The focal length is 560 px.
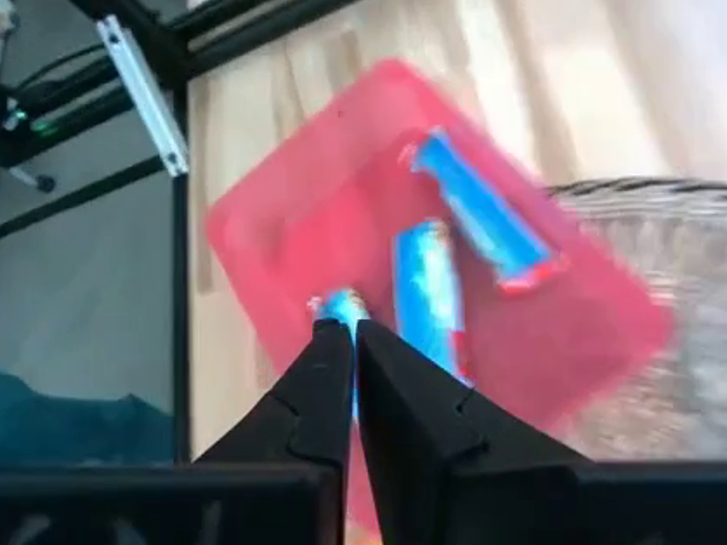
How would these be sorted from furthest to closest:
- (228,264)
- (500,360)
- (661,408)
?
(228,264), (500,360), (661,408)

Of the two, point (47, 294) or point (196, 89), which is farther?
point (47, 294)

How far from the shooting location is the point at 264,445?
61mm

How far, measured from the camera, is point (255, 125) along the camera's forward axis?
0.508 metres

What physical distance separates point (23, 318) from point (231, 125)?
1.647 m

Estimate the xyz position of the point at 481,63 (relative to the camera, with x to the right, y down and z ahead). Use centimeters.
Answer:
(8.9, -16.0, 43.7)

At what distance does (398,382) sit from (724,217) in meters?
0.330

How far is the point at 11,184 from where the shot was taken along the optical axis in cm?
203.1

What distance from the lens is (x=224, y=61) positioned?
54.7 cm

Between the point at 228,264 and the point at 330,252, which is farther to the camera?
the point at 330,252

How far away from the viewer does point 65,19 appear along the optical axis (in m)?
2.283

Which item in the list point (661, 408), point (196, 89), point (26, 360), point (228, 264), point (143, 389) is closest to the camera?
point (661, 408)

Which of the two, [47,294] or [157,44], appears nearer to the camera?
[157,44]

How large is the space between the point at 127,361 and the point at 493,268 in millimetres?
1419

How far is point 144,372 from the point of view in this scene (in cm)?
150.8

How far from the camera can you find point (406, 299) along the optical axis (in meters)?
0.368

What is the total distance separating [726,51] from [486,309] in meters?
0.221

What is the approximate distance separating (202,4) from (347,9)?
166 millimetres

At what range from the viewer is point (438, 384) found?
79 mm

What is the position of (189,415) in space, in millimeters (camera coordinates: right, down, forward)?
(-139, 114, 442)

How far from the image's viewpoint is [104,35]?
0.483 metres

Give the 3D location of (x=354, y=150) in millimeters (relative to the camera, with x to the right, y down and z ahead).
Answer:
(-8, -93, 427)

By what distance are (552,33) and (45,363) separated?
174.3cm
